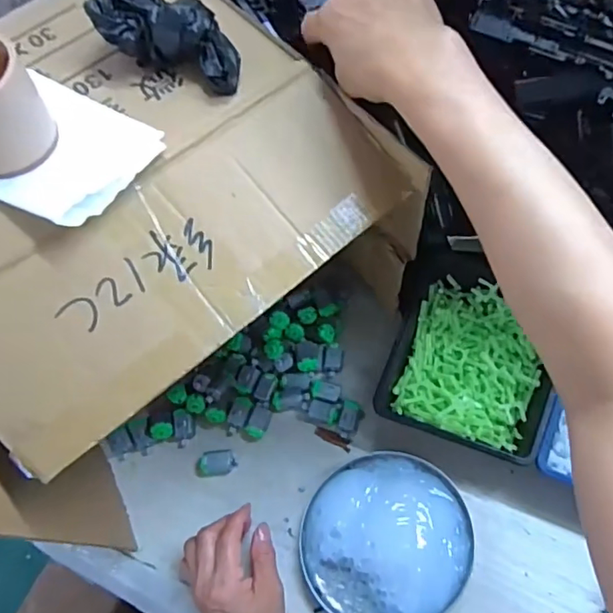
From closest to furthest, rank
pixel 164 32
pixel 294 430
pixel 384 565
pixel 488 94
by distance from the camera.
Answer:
pixel 488 94, pixel 164 32, pixel 384 565, pixel 294 430

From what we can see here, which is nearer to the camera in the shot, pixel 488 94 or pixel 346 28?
pixel 488 94

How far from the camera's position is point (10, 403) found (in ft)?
1.016

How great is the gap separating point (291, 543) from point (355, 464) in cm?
8.8

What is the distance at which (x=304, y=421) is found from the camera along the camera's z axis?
0.503m

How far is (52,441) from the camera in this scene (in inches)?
12.00

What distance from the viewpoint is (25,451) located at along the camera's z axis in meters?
0.303

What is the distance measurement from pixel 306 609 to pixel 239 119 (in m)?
0.380

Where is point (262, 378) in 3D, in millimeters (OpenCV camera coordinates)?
(-41, 71, 513)

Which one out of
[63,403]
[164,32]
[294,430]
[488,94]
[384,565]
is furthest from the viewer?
[294,430]

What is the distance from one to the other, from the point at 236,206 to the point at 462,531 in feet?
1.044

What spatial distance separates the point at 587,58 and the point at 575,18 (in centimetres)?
4.4

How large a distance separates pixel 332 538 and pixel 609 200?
1.146ft

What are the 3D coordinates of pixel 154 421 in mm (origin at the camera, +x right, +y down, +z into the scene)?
(-138, 108, 501)

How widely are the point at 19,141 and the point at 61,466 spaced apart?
19.3cm

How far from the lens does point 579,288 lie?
9.10 inches

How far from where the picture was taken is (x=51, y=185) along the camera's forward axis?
0.343 m

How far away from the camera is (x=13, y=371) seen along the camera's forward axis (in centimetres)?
31.5

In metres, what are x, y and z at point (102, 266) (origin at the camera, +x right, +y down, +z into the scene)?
(-0.117, -0.021, 0.333)

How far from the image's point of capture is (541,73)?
0.383 m

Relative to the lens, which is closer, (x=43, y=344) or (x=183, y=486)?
(x=43, y=344)

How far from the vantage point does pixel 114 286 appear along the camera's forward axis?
1.087ft
